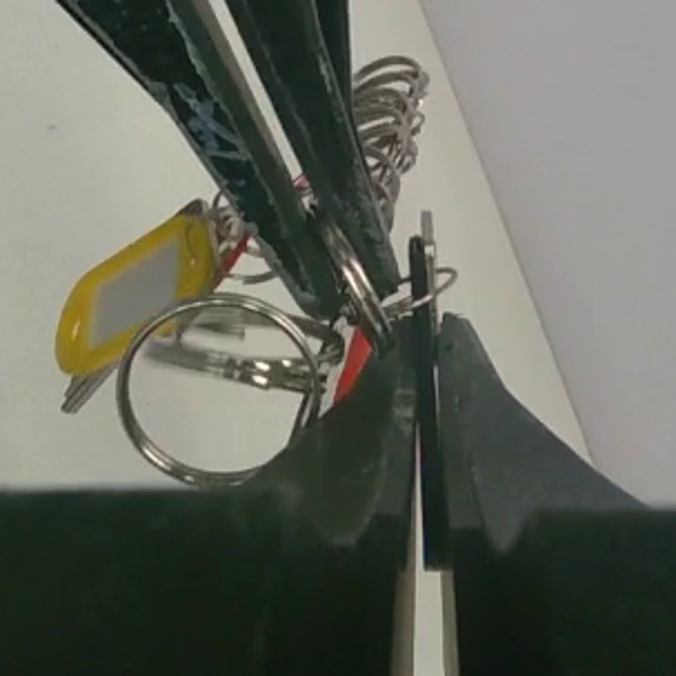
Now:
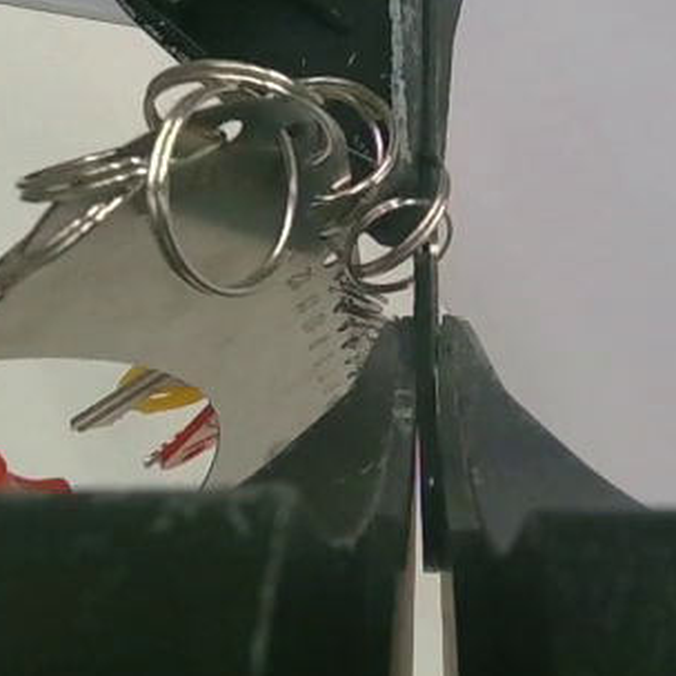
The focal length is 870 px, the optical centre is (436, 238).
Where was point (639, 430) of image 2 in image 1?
out of view
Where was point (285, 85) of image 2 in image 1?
moved
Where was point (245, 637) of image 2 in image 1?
on the gripper
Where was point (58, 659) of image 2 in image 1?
on the gripper
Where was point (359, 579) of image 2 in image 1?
on the gripper
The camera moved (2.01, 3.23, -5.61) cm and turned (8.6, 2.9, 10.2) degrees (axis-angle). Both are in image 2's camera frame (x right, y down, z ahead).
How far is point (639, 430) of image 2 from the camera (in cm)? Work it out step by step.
Match in image 1: out of view, so can't triangulate
Depth ≈ 78.3 cm
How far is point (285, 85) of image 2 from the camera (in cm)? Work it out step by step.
Match in image 1: it moved, so can't triangulate
Depth ≈ 14.5 cm
